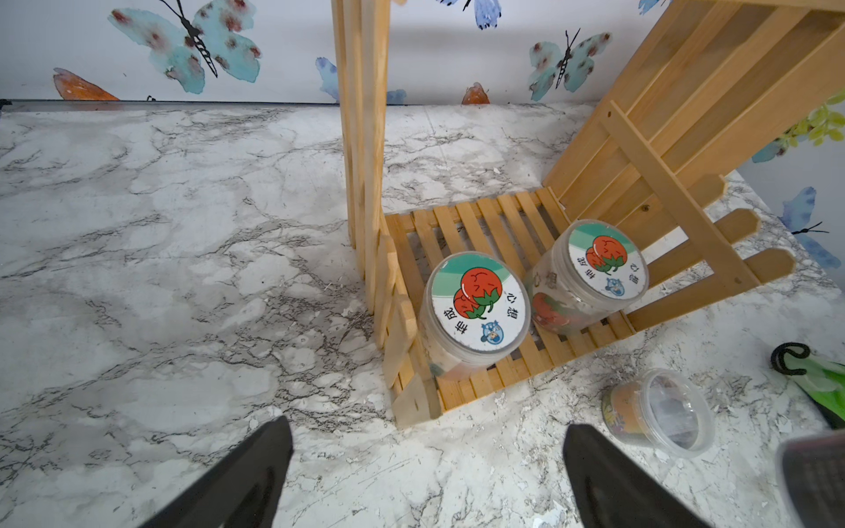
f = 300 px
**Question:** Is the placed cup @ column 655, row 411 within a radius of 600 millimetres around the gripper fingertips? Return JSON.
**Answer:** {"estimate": true}

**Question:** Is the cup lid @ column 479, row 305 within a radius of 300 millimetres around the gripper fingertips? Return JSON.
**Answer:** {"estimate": true}

